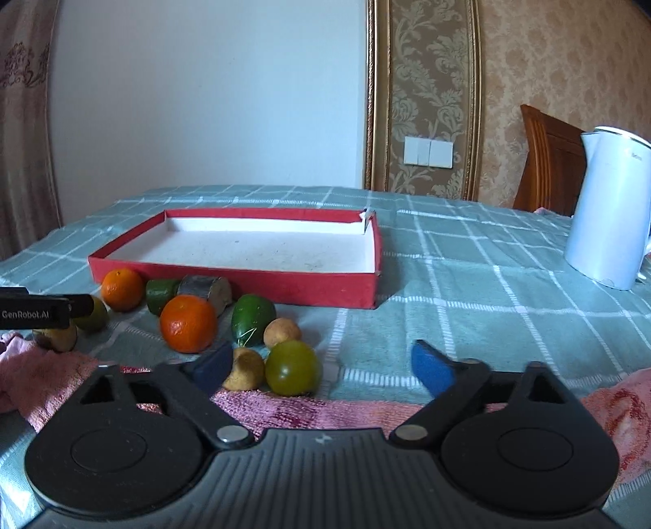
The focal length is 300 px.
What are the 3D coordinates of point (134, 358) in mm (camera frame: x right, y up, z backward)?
(-141, -66, -189)

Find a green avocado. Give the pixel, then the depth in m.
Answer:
[253, 313], 0.211 m

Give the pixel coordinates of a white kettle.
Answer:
[610, 212]

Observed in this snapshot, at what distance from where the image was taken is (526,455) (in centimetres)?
4.2

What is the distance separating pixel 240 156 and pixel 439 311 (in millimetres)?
883

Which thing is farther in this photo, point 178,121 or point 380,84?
point 178,121

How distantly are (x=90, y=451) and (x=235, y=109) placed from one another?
1.026m

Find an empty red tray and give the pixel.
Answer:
(244, 283)

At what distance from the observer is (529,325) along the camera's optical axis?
0.763 feet

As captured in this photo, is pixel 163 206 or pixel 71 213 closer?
pixel 163 206

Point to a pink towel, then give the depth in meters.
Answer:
(326, 411), 0.148 meters

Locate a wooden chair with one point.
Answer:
(549, 159)

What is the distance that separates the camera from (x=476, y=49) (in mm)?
733

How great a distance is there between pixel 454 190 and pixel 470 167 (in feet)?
0.343

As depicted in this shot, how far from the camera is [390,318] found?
249 millimetres

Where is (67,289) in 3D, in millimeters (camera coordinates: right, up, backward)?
(-309, -22, -272)

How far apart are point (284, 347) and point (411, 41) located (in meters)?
0.988

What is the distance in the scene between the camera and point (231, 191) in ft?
2.293

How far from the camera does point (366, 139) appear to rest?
0.853 meters

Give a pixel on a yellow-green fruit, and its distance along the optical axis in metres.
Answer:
[292,368], 0.163 metres

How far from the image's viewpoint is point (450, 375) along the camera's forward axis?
0.088 metres

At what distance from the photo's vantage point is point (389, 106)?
0.810 metres

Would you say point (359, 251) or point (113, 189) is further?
point (113, 189)
